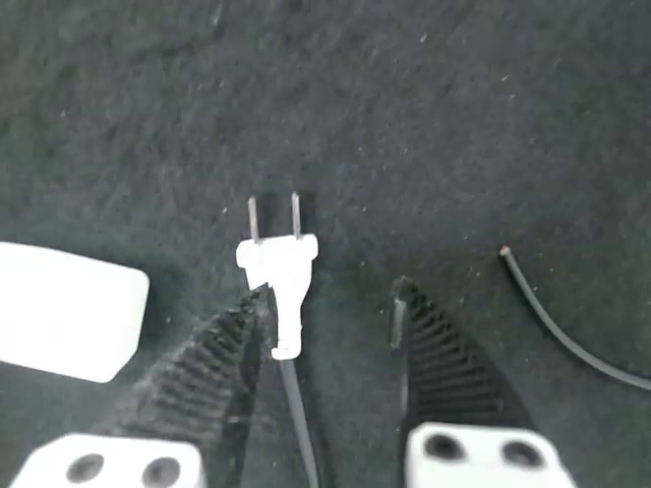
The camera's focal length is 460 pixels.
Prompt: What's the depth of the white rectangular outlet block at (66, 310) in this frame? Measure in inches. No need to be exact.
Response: Its depth is about 5 in.

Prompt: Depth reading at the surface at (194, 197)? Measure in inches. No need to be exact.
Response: Somewhere near 6 in.

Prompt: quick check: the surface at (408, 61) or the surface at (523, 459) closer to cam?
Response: The surface at (523, 459) sits closer.

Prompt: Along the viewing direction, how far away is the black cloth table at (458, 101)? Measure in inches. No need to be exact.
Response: Its depth is about 5 in.

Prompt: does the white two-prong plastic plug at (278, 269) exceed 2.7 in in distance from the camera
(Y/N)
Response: Y

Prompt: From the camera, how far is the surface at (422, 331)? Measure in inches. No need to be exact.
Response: About 4 in.

